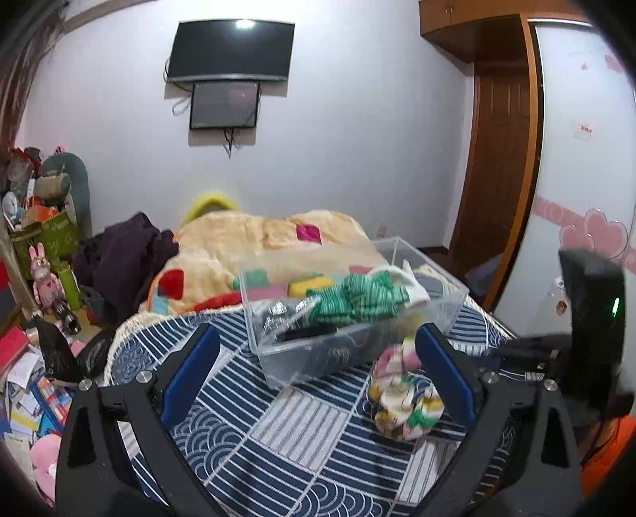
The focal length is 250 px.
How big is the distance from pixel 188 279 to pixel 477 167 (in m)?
2.332

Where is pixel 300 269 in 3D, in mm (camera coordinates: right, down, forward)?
(-25, 18, 349)

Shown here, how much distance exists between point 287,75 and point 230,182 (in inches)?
29.57

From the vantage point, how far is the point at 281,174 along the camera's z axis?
1484 mm

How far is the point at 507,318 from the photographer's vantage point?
109.7cm

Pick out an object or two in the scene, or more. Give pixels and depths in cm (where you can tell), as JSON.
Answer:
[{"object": "wardrobe", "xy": [584, 158]}, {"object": "blue-and-white patterned bedspread", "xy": [286, 433], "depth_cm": 18.2}, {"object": "green-striped cloth", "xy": [359, 298], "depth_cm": 23.2}, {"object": "clear plastic bin", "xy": [429, 313]}, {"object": "floral cloth", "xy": [404, 402], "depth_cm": 15.6}, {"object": "beige patchwork blanket", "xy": [238, 247], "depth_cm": 69.8}]

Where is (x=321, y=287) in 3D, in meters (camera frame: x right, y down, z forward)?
(0.004, 0.041, 0.325)

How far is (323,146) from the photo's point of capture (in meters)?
1.489

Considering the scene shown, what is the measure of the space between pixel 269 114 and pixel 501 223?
1954 millimetres

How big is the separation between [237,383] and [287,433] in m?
0.077

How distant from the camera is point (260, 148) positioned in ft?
4.462

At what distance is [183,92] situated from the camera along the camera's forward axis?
3.359 feet

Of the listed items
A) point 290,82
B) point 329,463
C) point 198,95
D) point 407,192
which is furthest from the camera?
point 407,192

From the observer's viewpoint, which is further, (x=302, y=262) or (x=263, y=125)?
(x=263, y=125)

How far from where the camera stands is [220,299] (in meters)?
0.447

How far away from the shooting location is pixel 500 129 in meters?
1.436

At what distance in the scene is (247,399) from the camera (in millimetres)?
210

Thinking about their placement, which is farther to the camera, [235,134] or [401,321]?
[235,134]
